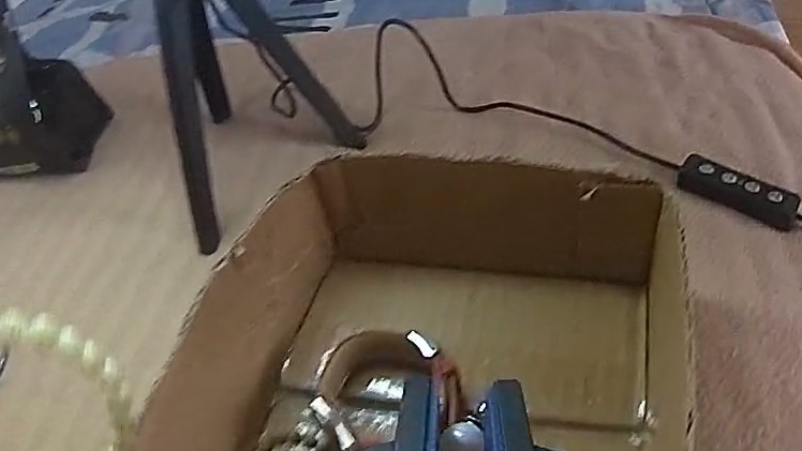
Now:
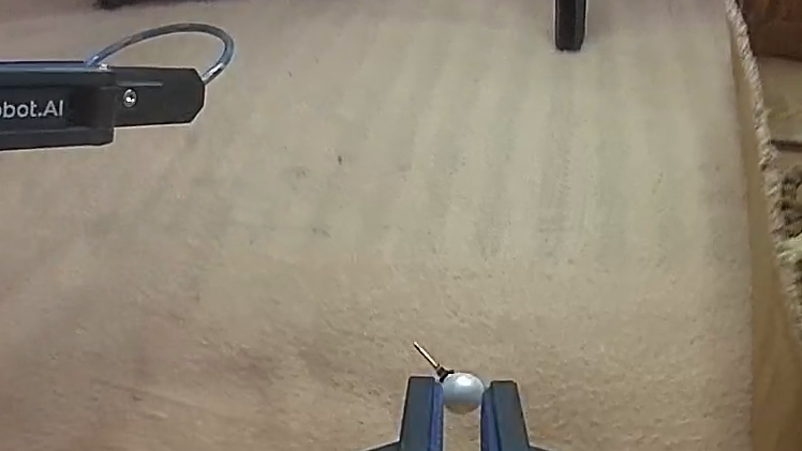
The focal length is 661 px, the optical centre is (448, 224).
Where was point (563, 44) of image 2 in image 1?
[202, 247]
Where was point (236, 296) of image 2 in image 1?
out of view
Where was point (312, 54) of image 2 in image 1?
[20, 261]
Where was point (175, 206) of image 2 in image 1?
out of view
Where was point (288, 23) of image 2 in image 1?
[19, 219]
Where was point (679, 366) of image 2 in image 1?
out of view
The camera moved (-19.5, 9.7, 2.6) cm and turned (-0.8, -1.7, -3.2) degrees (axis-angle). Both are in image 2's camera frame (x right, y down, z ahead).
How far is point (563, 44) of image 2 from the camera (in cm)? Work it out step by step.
Match in image 1: (202, 247)
Lens distortion: too large to triangulate
Depth ≈ 33.3 cm
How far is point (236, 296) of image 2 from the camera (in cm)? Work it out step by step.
Match in image 1: out of view, so can't triangulate
Depth ≈ 22.6 cm
